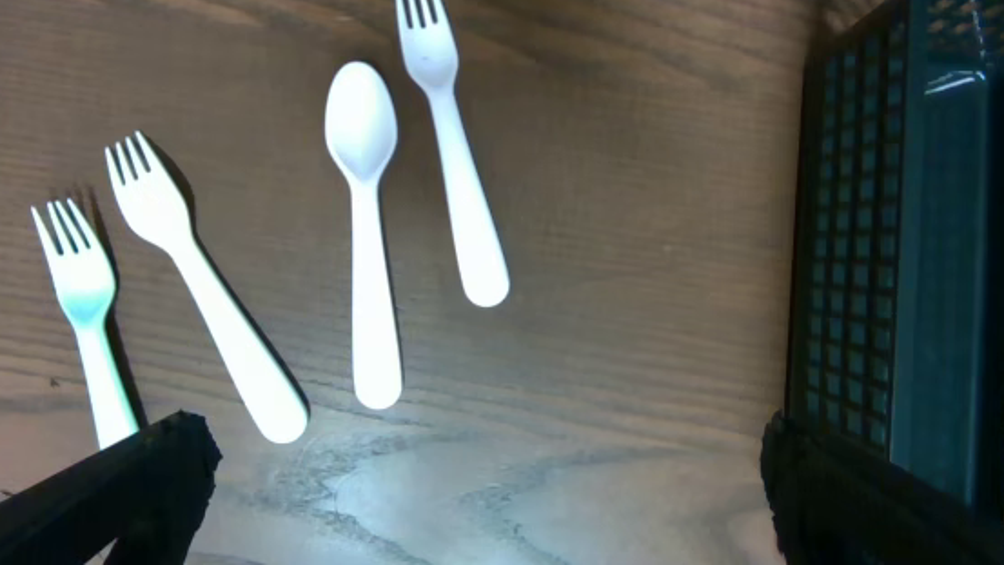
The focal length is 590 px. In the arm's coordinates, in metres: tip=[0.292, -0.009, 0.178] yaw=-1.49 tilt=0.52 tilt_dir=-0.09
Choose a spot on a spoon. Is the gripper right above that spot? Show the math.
Spoon: pixel (358, 111)
Going straight down, the gripper lands at: (441, 329)
Error right in the image: about -0.041 m
Error up in the image: about 0.102 m
Image right, in the arm's axes = (cos(yaw), sin(yaw)) = (cos(-1.49), sin(-1.49)) = (0.081, -0.997)
Image up, in the arm's axes = (-sin(yaw), cos(yaw)) = (0.997, 0.081)
Move = error right * image right + error up * image up = -0.041 * (0.081, -0.997) + 0.102 * (0.997, 0.081) = (0.098, 0.049) m
New position = tip + move = (0.292, -0.009) + (0.098, 0.049) = (0.390, 0.040) m
Length of the move = sqrt(0.098^2 + 0.049^2) = 0.110 m
Lined up (within 0.02 m)? 0.110 >= 0.02, so no
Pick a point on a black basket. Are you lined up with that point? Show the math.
Black basket: pixel (968, 180)
Going straight down, the gripper lands at: (441, 329)
Error right in the image: about 0.270 m
Error up in the image: about 0.077 m
Image right, in the arm's axes = (cos(yaw), sin(yaw)) = (cos(-1.49), sin(-1.49)) = (0.081, -0.997)
Image up, in the arm's axes = (-sin(yaw), cos(yaw)) = (0.997, 0.081)
Move = error right * image right + error up * image up = 0.270 * (0.081, -0.997) + 0.077 * (0.997, 0.081) = (0.099, -0.263) m
New position = tip + move = (0.292, -0.009) + (0.099, -0.263) = (0.391, -0.272) m
Length of the move = sqrt(0.099^2 + (-0.263)^2) = 0.281 m
Lined up (within 0.02 m)? 0.281 >= 0.02, so no
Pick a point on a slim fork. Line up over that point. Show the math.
Slim fork: pixel (423, 20)
Going straight down, the gripper lands at: (441, 329)
Error right in the image: about -0.011 m
Error up in the image: about 0.147 m
Image right, in the arm's axes = (cos(yaw), sin(yaw)) = (cos(-1.49), sin(-1.49)) = (0.081, -0.997)
Image up, in the arm's axes = (-sin(yaw), cos(yaw)) = (0.997, 0.081)
Move = error right * image right + error up * image up = -0.011 * (0.081, -0.997) + 0.147 * (0.997, 0.081) = (0.146, 0.023) m
New position = tip + move = (0.292, -0.009) + (0.146, 0.023) = (0.438, 0.014) m
Length of the move = sqrt(0.146^2 + 0.023^2) = 0.148 m
Lined up before the move (within 0.02 m)? 0.148 >= 0.02, so no
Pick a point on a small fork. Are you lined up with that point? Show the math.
Small fork: pixel (153, 204)
Going straight down, the gripper lands at: (441, 329)
Error right in the image: about -0.133 m
Error up in the image: about 0.057 m
Image right, in the arm's axes = (cos(yaw), sin(yaw)) = (cos(-1.49), sin(-1.49)) = (0.081, -0.997)
Image up, in the arm's axes = (-sin(yaw), cos(yaw)) = (0.997, 0.081)
Move = error right * image right + error up * image up = -0.133 * (0.081, -0.997) + 0.057 * (0.997, 0.081) = (0.046, 0.137) m
New position = tip + move = (0.292, -0.009) + (0.046, 0.137) = (0.338, 0.128) m
Length of the move = sqrt(0.046^2 + 0.137^2) = 0.145 m
Lined up (within 0.02 m)? 0.145 >= 0.02, so no
